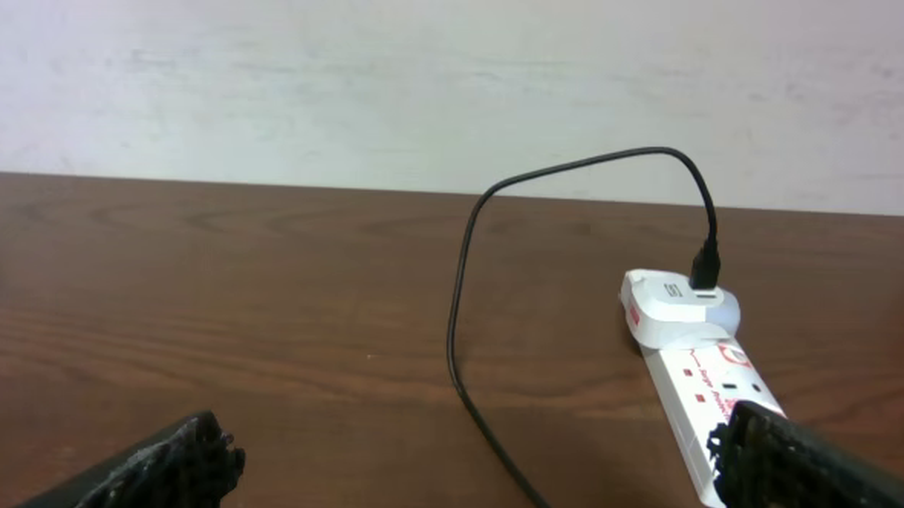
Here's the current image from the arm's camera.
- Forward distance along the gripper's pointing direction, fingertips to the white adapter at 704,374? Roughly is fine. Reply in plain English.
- Measured along the approach axis, the fingertips are short of the white adapter at 704,374 by 19 centimetres.
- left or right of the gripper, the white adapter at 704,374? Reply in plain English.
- To grasp the white adapter at 704,374, the jaws have to slide right.
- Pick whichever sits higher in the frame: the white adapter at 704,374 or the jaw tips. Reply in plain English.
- The white adapter at 704,374 is higher in the frame.
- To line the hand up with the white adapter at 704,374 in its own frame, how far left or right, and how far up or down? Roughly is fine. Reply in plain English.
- The sideways and vertical offset from the gripper's axis to the white adapter at 704,374 is 15 centimetres right and 12 centimetres down.
